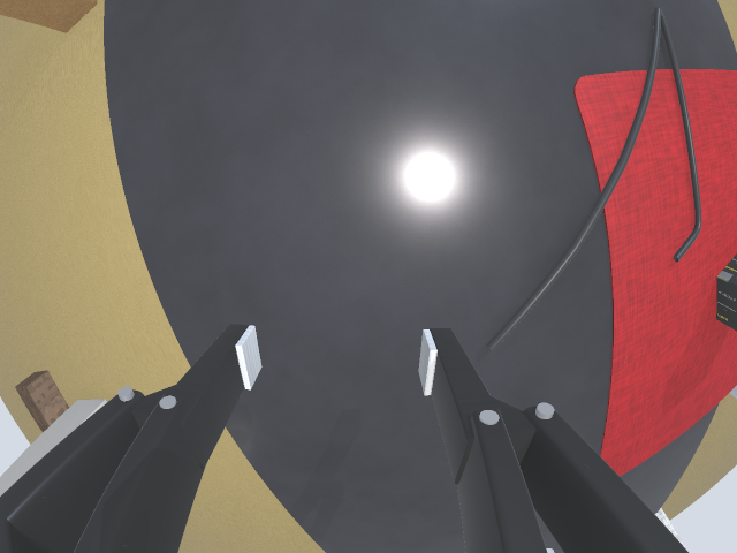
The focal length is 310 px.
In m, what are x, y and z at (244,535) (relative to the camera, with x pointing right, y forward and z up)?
(-0.843, 1.509, -1.761)

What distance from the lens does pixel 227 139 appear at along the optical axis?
140mm

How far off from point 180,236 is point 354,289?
0.341 ft

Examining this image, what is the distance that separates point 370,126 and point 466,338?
0.402 ft

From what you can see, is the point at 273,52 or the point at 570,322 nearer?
the point at 273,52

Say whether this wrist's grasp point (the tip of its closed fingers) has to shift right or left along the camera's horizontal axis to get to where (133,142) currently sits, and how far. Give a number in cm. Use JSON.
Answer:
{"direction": "left", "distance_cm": 13.0}

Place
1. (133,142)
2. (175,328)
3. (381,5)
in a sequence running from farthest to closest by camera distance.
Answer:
(175,328), (133,142), (381,5)

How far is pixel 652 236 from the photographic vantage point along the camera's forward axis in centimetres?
14.3

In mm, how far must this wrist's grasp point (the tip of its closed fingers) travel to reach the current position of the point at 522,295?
108

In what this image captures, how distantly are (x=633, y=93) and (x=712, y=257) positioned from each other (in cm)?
15.3

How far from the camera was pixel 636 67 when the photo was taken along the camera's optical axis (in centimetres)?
11.3

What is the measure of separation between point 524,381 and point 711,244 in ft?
0.650

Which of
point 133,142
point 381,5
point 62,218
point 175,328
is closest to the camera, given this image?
point 381,5

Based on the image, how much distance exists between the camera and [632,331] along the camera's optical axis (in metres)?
0.163

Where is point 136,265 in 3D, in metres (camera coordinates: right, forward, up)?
(-0.869, 0.953, 0.041)

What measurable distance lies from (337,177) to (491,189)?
0.075m

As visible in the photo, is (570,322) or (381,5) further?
(570,322)

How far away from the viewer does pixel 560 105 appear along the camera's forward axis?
12.7cm

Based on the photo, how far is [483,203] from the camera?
0.146m

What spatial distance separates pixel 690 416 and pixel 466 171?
1.258 feet

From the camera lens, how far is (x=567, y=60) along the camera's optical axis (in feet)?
0.389

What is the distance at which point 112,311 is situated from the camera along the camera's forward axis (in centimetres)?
101.9

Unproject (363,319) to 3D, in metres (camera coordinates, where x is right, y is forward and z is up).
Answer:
(-0.003, 0.166, -0.023)

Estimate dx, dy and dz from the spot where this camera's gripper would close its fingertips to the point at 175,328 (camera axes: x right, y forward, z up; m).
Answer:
(-0.113, 0.062, -0.007)

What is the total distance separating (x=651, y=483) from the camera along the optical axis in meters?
0.232
